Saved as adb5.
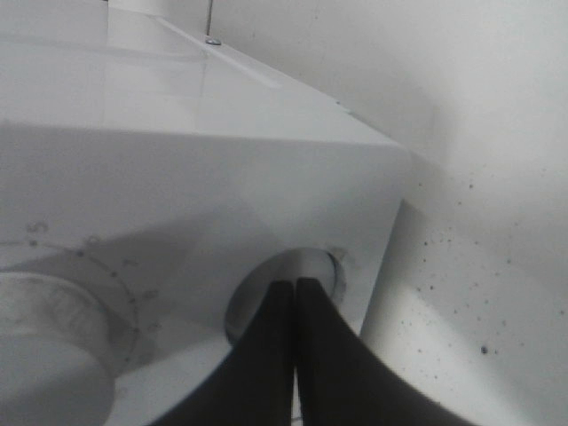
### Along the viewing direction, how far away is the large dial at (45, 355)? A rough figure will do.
Roughly 73 millimetres.

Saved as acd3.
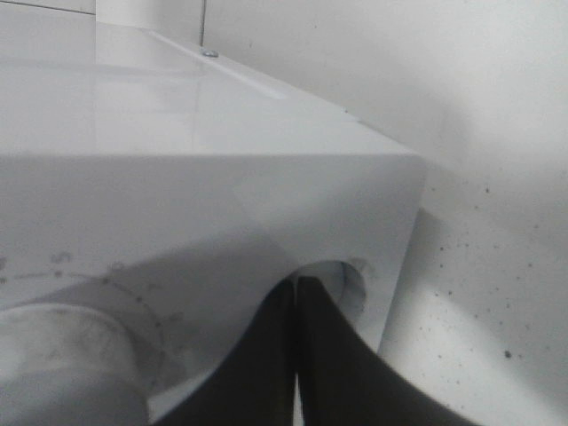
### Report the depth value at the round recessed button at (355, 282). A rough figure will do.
Roughly 120 millimetres.

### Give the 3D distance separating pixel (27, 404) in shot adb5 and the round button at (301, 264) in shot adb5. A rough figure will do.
Roughly 62 millimetres.

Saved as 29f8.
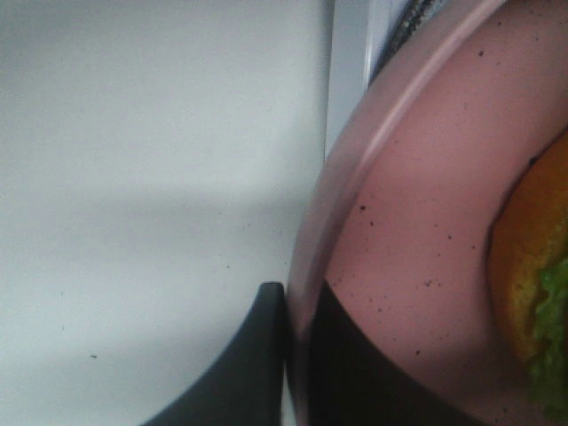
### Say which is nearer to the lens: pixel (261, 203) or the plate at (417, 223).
The plate at (417, 223).

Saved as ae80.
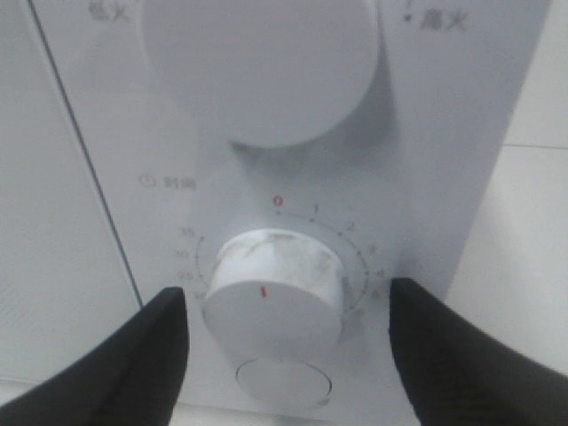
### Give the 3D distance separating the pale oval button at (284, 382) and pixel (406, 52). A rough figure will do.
Roughly 124 millimetres.

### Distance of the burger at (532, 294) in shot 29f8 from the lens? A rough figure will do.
Roughly 131 millimetres.

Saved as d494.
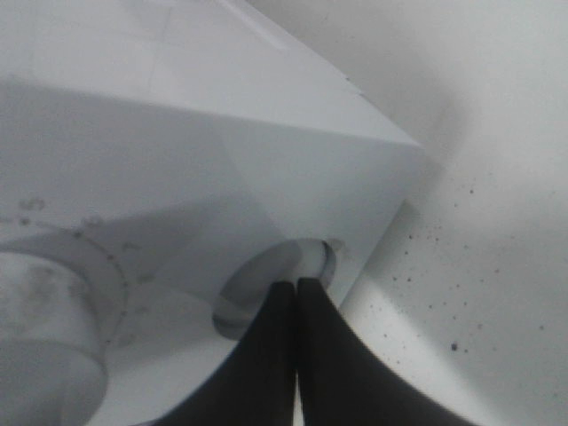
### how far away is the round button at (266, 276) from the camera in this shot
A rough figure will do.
Roughly 105 millimetres.

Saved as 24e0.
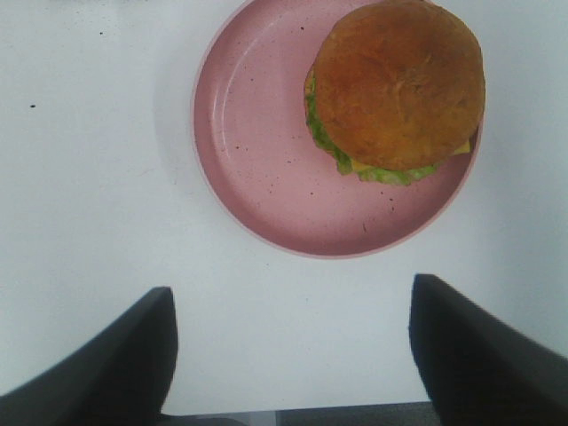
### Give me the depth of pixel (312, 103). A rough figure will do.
Roughly 320 millimetres.

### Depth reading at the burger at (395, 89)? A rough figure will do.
Roughly 244 millimetres.

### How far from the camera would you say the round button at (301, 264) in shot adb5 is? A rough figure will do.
Roughly 111 millimetres.

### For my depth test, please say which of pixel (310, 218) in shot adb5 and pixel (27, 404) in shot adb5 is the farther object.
Pixel (310, 218) in shot adb5.

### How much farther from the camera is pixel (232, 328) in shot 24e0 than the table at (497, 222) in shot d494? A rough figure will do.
246 millimetres.

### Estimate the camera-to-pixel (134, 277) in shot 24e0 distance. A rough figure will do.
Roughly 364 millimetres.

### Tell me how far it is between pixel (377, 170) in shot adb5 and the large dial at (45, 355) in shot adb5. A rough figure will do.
Roughly 78 millimetres.

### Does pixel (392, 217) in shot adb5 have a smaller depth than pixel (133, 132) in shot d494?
Nope.

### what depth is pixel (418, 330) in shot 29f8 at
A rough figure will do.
Roughly 136 millimetres.

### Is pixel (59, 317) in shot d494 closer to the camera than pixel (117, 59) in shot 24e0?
Yep.

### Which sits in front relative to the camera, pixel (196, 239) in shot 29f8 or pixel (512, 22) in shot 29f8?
Pixel (512, 22) in shot 29f8.

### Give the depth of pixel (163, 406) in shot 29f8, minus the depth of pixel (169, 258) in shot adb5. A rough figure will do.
92 millimetres.

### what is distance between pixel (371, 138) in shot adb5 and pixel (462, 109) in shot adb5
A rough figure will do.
Roughly 31 millimetres.

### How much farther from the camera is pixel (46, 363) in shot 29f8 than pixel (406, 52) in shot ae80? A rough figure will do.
87 millimetres.

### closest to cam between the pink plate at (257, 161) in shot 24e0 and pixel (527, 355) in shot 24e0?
Pixel (527, 355) in shot 24e0.

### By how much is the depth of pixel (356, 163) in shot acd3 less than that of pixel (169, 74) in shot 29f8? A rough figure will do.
71 millimetres.

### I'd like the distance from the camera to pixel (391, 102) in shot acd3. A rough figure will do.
Roughly 153 millimetres.

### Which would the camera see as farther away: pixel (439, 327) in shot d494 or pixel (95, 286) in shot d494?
Pixel (439, 327) in shot d494.

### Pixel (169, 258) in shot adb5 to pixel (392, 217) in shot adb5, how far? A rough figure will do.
Roughly 58 millimetres.

